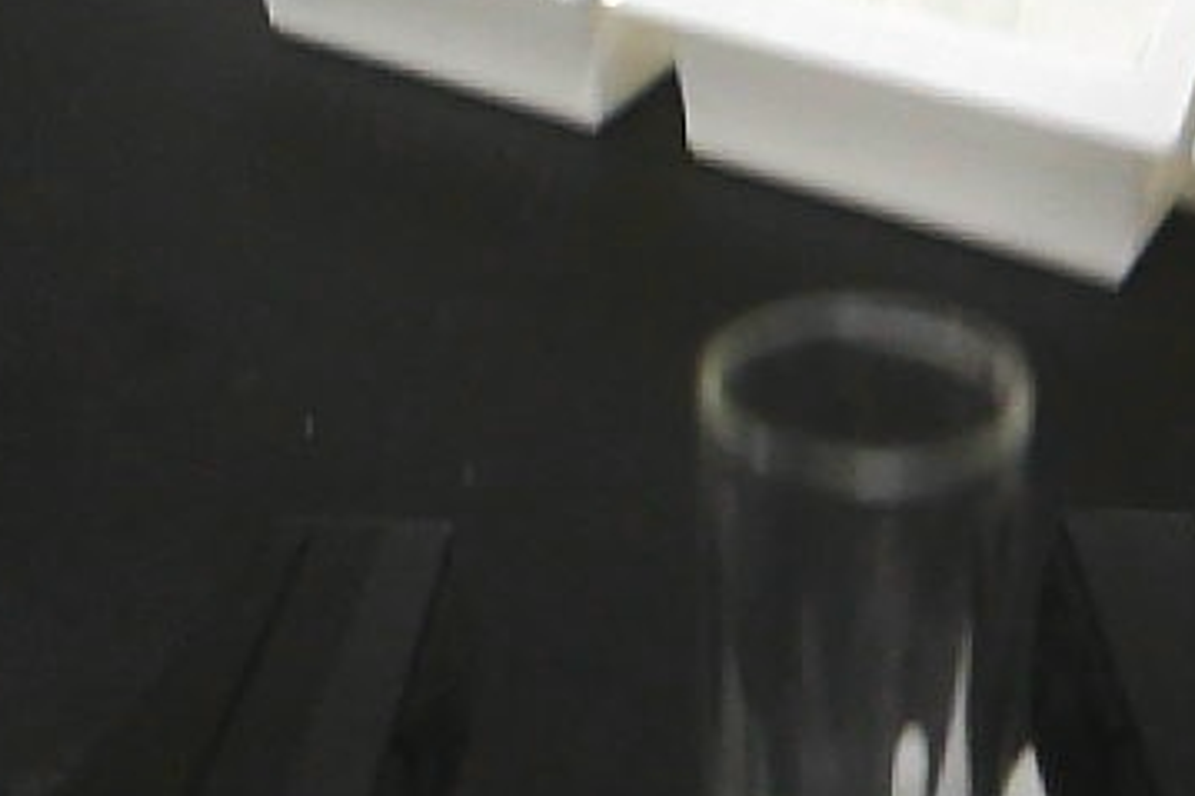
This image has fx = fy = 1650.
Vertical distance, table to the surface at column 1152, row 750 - 0.165 meters
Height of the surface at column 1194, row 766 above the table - 0.165 meters
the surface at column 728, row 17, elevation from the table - 0.058 meters
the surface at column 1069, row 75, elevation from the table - 0.063 meters
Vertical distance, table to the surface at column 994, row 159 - 0.029 meters
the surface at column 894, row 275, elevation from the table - 0.000 meters
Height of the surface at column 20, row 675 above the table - 0.000 meters
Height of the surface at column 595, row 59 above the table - 0.025 meters
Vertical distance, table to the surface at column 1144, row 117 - 0.059 meters
